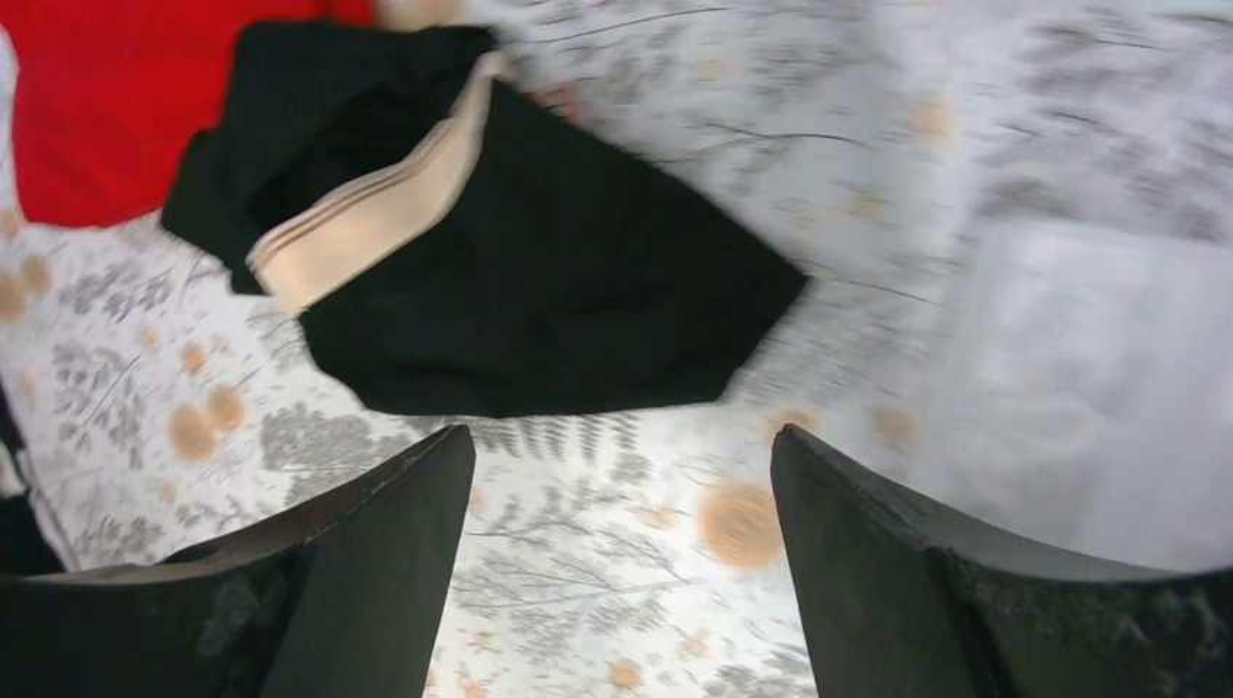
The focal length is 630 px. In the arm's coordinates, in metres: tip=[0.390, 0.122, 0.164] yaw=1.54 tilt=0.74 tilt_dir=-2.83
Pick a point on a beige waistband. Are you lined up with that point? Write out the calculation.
Beige waistband: at (371, 211)
Spot straight below the gripper: (716, 339)
Offset right in the image ≈ -0.144 m
Offset up in the image ≈ 0.058 m
Image right, in the arm's axes = (cos(yaw), sin(yaw)) = (cos(1.54), sin(1.54)) = (0.031, 1.000)
Image up, in the arm's axes = (-sin(yaw), cos(yaw)) = (-1.000, 0.031)
Move = offset right × image right + offset up × image up = -0.144 × (0.031, 1.000) + 0.058 × (-1.000, 0.031) = (-0.062, -0.142) m
New position = tip + move = (0.390, 0.122) + (-0.062, -0.142) = (0.328, -0.020) m
Distance to move = √((-0.062)² + (-0.142)²) = 0.155 m
Lined up (within 0.02 m)? 0.155 ≥ 0.02, so no
